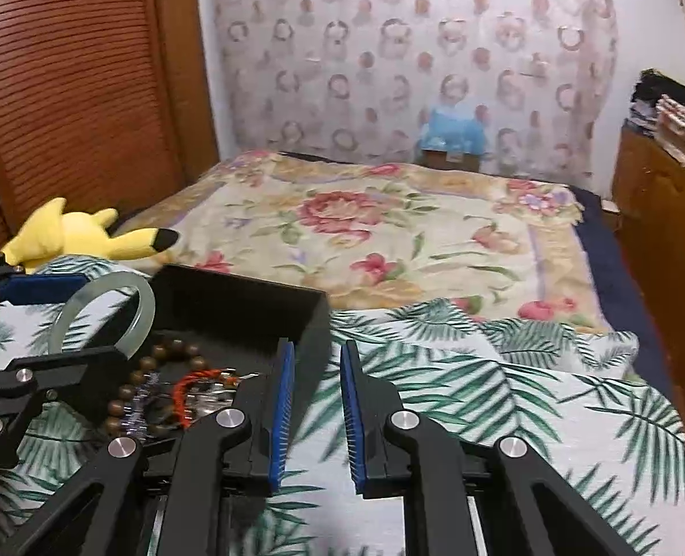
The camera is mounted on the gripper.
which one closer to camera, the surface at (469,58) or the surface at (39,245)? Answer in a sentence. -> I'd say the surface at (39,245).
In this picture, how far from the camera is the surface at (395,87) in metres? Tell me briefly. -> About 1.71 meters from the camera.
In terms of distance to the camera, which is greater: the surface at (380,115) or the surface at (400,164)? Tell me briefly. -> The surface at (380,115), I'd say.
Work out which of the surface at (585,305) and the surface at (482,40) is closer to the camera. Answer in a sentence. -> The surface at (585,305) is nearer the lens.
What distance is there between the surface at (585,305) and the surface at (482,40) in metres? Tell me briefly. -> Roughly 1.49 meters.
